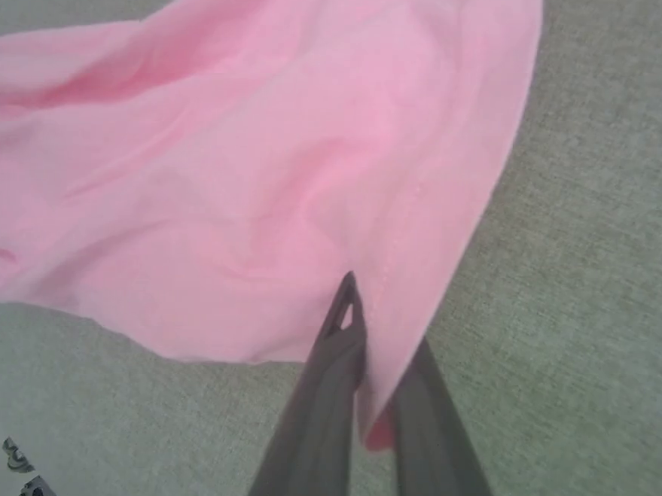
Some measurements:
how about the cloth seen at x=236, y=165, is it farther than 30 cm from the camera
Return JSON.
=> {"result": false}
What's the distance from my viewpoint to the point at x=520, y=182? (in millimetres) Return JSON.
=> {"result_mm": 108}
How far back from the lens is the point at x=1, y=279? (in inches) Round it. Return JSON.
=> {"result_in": 8}
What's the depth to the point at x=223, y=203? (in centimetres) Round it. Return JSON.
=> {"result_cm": 14}
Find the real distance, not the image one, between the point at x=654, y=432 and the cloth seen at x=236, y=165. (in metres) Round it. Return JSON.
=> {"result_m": 0.15}
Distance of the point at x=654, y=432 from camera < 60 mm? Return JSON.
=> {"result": false}
